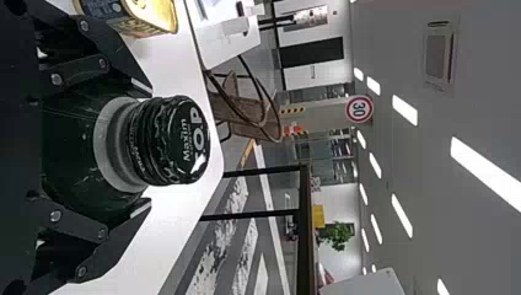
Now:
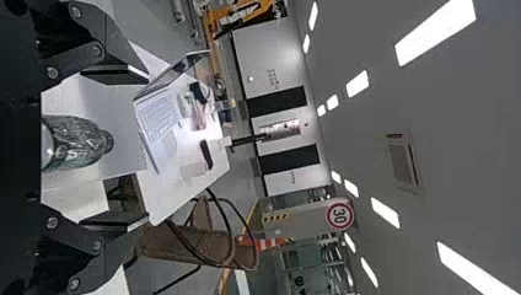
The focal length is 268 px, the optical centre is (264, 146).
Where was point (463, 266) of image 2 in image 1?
[472, 158]
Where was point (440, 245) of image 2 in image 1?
[454, 140]
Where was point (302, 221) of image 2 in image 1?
[319, 115]
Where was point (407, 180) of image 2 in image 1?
[438, 75]
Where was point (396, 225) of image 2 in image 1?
[413, 122]
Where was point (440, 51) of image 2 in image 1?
out of view
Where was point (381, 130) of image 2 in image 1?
[424, 18]
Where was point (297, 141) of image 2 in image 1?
[323, 33]
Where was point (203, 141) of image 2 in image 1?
[239, 3]
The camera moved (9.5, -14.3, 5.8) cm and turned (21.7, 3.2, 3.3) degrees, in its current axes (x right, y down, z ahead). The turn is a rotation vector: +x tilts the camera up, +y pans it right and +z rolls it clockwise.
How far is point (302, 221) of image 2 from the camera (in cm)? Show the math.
Same point in image 1: (319, 115)
Lens distortion: small
With the camera's turn undone = (319, 115) rotated by (-21.7, -3.2, -3.3) degrees = (306, 215)
Disparity in y = 215 - 221 = -6 px, too small to triangulate
Depth ≈ 697.4 cm
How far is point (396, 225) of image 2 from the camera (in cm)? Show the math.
Same point in image 1: (413, 122)
Lens distortion: small
With the camera's turn undone = (413, 122) rotated by (-21.7, -3.2, -3.3) degrees = (400, 217)
Disparity in y = 217 - 225 = -8 px, too small to triangulate
Depth ≈ 448.9 cm
